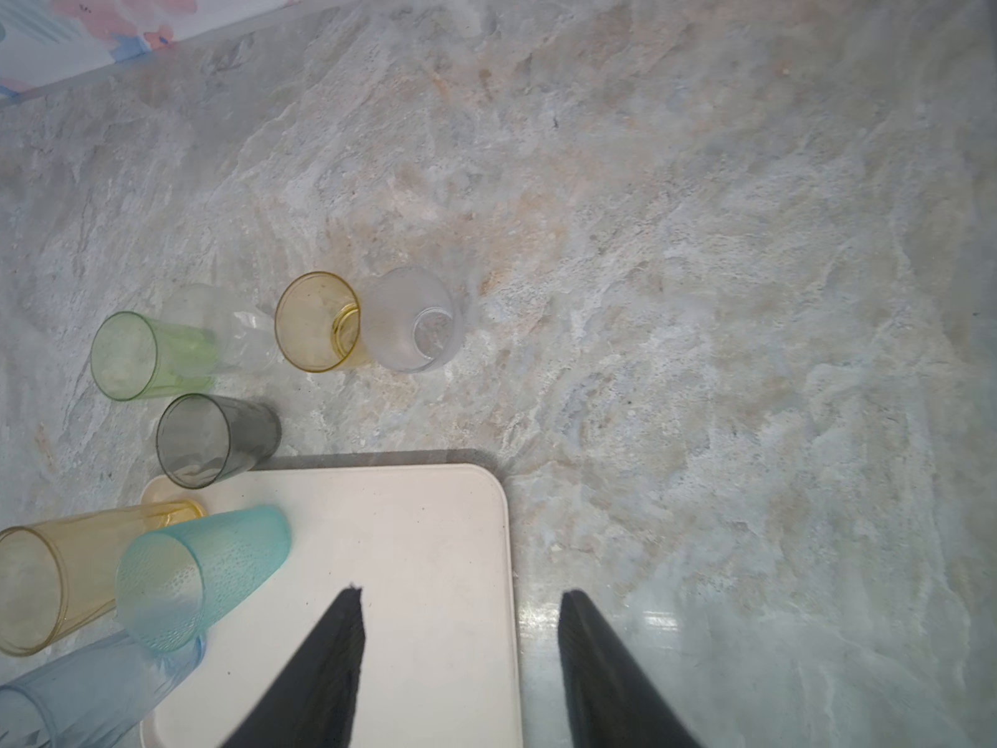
Left of the end effector or right of it, where's the tall amber tumbler at 46,567? -> Left
What's the sideways correction so the jaws line up with the pale blue tumbler at 191,567? No need to be exact. -> 20 centimetres to the left
What's the range from the camera to the tall amber tumbler at 46,567? No need to be exact. -> 30 centimetres
Tool tip moves 9 centimetres along its heading. Still short of the pale blue tumbler at 191,567 afterwards? Return a boolean. -> True
